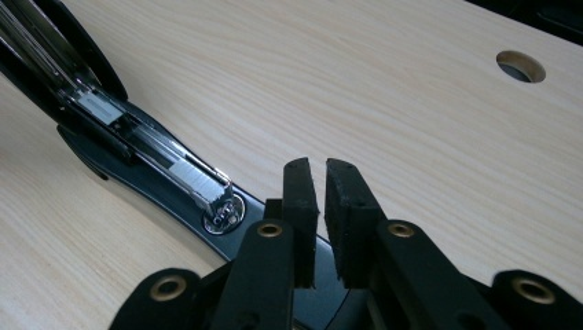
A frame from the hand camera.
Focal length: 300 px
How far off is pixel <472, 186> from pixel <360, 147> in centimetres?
8.8 cm
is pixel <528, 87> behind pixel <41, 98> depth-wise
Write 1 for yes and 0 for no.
1
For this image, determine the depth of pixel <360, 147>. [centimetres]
23.6 cm
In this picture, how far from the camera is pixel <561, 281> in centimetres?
19.3 cm
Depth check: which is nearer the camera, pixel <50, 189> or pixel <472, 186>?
pixel <50, 189>
